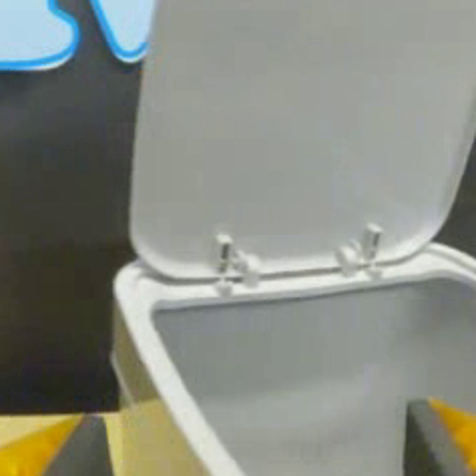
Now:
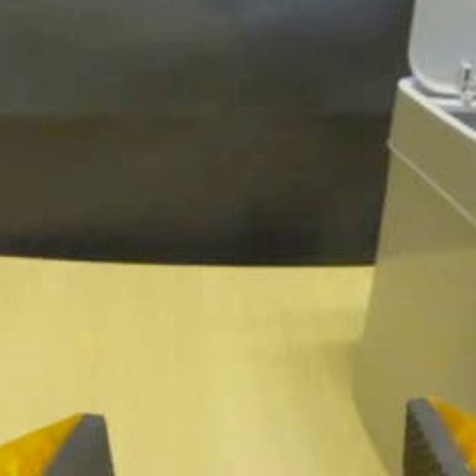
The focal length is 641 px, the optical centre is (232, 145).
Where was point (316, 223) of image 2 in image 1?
[92, 371]
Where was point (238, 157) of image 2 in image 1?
out of view
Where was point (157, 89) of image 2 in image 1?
out of view
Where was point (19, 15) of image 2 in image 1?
out of view
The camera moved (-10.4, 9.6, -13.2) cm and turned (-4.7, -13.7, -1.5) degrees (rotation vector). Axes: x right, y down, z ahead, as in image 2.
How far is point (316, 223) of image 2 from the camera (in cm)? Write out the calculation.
In image 1: (92, 371)
Lens distortion: too large to triangulate
Depth ≈ 78.5 cm
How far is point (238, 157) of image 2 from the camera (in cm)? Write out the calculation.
In image 1: out of view, so can't triangulate
Depth ≈ 74.2 cm
